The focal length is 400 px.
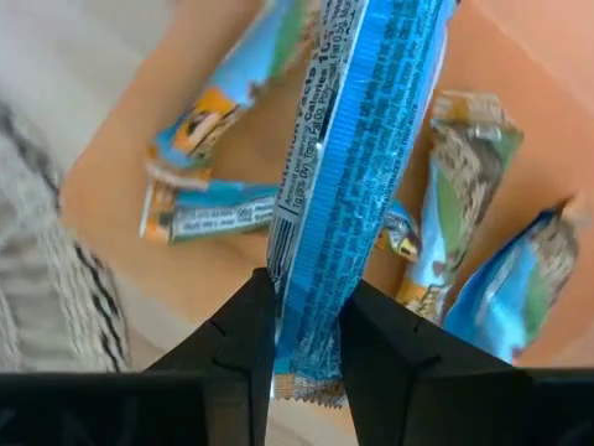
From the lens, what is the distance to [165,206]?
179 mm

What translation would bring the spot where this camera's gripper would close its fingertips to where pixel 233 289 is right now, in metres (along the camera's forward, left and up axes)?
(0.106, 0.038, -0.018)

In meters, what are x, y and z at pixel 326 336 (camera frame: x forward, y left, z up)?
(0.092, -0.006, -0.026)

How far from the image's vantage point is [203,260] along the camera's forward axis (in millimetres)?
212

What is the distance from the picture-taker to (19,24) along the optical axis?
186mm

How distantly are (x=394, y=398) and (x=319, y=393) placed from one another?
3.9 cm

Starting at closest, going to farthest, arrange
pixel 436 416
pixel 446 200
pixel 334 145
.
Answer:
1. pixel 436 416
2. pixel 334 145
3. pixel 446 200

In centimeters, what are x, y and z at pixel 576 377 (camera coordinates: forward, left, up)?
(3.8, -2.5, -1.4)

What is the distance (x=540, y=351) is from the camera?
221 millimetres

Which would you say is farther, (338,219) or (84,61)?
(84,61)

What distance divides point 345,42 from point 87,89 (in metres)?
0.17

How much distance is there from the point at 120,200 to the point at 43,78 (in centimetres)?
7.0

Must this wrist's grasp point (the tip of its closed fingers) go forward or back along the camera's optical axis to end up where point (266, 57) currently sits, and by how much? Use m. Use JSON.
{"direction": "forward", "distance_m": 0.052}

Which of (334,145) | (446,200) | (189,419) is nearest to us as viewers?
(189,419)

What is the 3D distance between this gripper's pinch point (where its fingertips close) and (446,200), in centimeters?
10.1

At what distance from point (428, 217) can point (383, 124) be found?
0.12 meters

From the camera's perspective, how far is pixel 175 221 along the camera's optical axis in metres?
0.18

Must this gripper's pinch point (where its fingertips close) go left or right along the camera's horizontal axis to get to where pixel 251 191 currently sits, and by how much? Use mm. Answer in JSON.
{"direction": "left", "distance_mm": 25}

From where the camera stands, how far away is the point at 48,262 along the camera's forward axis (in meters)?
0.21

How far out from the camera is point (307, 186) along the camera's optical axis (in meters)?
0.08

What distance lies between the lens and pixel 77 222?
0.21 meters

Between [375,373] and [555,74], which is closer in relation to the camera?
[375,373]

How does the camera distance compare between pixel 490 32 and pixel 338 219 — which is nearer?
pixel 338 219

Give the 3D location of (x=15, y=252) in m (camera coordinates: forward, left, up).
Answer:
(0.207, 0.152, -0.016)

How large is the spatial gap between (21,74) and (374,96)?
0.20 meters

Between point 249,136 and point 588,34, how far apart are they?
159mm

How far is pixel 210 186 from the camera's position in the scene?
0.19 m
